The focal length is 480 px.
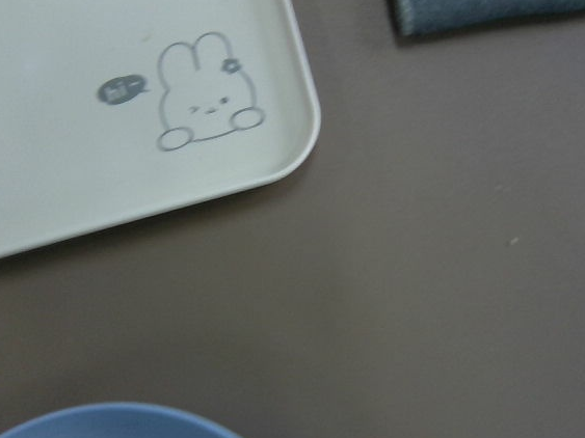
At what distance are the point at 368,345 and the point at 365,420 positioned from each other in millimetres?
37

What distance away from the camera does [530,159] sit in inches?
10.04

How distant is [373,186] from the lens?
258mm

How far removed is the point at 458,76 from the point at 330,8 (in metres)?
0.083

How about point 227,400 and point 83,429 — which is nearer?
point 83,429

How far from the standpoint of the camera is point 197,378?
245 millimetres

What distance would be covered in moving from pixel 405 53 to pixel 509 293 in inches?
5.62

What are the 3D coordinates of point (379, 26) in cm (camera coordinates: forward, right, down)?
(27.6, 5.0, -11.0)

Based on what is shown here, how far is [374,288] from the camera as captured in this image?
24.8cm

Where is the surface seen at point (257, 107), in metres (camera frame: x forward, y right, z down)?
(0.271, -0.020, -0.063)

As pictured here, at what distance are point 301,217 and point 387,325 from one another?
0.235ft

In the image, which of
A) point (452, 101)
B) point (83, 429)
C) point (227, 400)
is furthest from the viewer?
point (452, 101)

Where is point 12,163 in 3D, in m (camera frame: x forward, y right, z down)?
(0.272, -0.156, -0.031)

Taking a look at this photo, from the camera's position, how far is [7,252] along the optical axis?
253 mm

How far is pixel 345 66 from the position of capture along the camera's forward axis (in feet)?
0.894

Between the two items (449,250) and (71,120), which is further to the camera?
(71,120)

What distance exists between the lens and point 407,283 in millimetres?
247

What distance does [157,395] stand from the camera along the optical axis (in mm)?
244

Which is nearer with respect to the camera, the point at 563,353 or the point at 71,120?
the point at 563,353

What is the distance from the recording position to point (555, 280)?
24.2 cm

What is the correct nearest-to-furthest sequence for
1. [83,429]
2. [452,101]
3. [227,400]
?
[83,429]
[227,400]
[452,101]

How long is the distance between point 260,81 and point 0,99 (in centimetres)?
15.0

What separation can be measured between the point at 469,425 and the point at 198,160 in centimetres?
19.5
